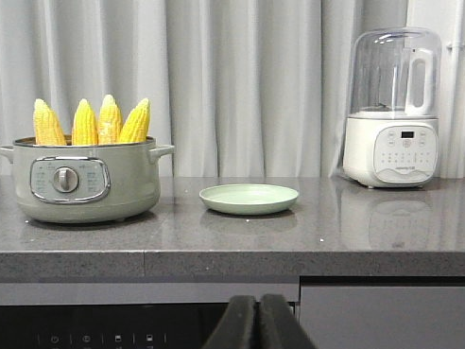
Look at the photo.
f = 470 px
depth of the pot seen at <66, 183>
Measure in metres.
Depth: 0.732 metres.
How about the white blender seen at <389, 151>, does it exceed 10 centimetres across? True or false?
true
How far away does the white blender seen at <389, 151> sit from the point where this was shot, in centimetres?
107.7 centimetres from the camera.
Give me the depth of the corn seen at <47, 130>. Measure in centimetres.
84.3 centimetres from the camera.
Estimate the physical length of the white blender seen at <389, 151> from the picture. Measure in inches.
14.3 inches end to end.
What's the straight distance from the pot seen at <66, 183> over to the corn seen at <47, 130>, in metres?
approx 0.171 metres
